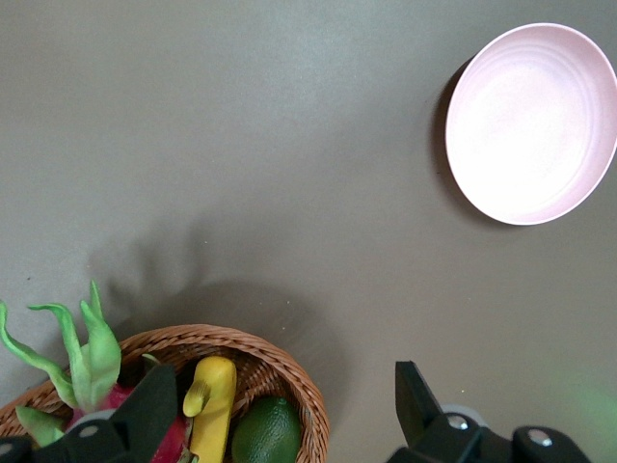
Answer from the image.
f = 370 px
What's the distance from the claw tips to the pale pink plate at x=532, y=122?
Approximately 38.2 cm.
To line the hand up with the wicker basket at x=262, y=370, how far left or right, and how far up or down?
Move 3.8 cm to the left and 11.0 cm down.
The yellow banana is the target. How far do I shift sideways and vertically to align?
Move 6.8 cm to the left and 8.0 cm down.
